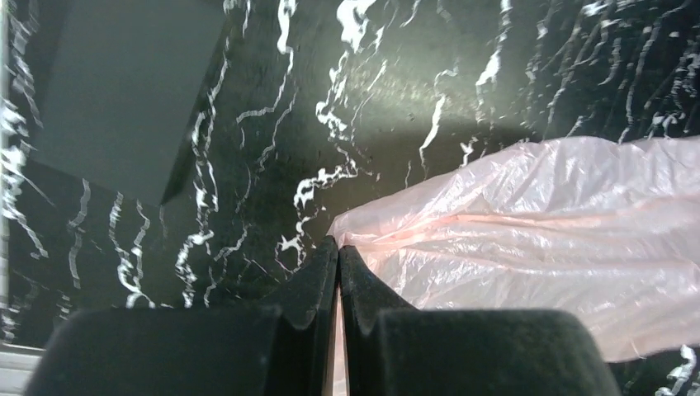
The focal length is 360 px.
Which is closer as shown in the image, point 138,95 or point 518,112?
point 138,95

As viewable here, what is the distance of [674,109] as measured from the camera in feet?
1.088

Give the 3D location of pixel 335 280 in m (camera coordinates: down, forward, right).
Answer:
(0.023, 0.104, -0.002)

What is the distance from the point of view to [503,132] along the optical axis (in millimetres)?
323

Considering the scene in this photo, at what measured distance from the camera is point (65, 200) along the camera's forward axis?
1.002ft

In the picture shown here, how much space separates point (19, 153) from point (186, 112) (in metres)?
0.153

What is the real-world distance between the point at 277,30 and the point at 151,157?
0.143m

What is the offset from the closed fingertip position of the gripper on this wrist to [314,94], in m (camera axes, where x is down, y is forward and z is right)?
(-0.108, 0.151, -0.022)

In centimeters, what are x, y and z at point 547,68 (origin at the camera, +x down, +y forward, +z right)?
(-11.8, 31.2, 18.0)

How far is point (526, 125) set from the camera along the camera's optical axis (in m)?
0.323

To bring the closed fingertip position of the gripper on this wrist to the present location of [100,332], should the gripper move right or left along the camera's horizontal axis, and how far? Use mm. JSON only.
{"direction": "left", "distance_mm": 20}

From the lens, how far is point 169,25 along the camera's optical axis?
25.5 cm

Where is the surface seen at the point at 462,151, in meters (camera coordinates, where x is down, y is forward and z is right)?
(-0.046, 0.325, 0.109)

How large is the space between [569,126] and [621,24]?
9.3cm

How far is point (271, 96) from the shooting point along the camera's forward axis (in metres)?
0.298

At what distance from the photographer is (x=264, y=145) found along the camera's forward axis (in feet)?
1.010

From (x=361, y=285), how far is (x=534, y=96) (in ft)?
0.990

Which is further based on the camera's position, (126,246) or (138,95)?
(126,246)

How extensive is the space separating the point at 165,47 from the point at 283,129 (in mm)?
105

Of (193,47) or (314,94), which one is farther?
(314,94)

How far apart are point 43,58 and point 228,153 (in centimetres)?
15.6

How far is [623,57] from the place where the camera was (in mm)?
315

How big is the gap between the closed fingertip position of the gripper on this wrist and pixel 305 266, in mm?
42

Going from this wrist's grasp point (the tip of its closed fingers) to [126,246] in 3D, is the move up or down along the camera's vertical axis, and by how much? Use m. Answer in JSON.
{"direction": "down", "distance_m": 0.023}

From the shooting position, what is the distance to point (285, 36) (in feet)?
0.940
